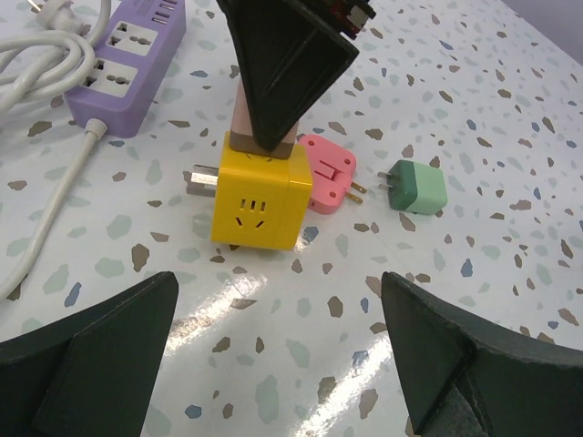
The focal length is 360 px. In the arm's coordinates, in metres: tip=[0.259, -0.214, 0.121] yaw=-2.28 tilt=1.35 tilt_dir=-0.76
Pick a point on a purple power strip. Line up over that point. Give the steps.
Purple power strip: at (127, 68)
Going straight down, the gripper lands at: (249, 332)
Gap right in the picture ≈ -0.112 m
Gap up in the picture ≈ 0.192 m
Picture right, in the arm's axes = (cos(yaw), sin(yaw)) = (cos(-2.28), sin(-2.28)) = (-0.651, -0.759)
Picture up, in the arm's axes = (-sin(yaw), cos(yaw)) = (0.759, -0.651)
Move = gap right · picture right + gap up · picture up = -0.112 · (-0.651, -0.759) + 0.192 · (0.759, -0.651) = (0.219, -0.040) m
Target = tip + move = (0.259, -0.214) + (0.219, -0.040) = (0.478, -0.254) m
Length of the move = √(0.219² + (-0.040)²) = 0.223 m
Lined up before the move (within 0.02 m)? 0.223 ≥ 0.02, so no
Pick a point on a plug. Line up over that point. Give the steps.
Plug: at (240, 133)
Going straight down, the gripper lands at: (249, 332)
Gap right in the picture ≈ -0.020 m
Gap up in the picture ≈ 0.103 m
Picture right, in the arm's axes = (cos(yaw), sin(yaw)) = (cos(-2.28), sin(-2.28)) = (-0.651, -0.759)
Picture up, in the arm's axes = (-sin(yaw), cos(yaw)) = (0.759, -0.651)
Move = gap right · picture right + gap up · picture up = -0.020 · (-0.651, -0.759) + 0.103 · (0.759, -0.651) = (0.091, -0.052) m
Target = tip + move = (0.259, -0.214) + (0.091, -0.052) = (0.350, -0.266) m
Length of the move = √(0.091² + (-0.052)²) = 0.105 m
Lined up before the move (within 0.02 m)? 0.105 ≥ 0.02, so no
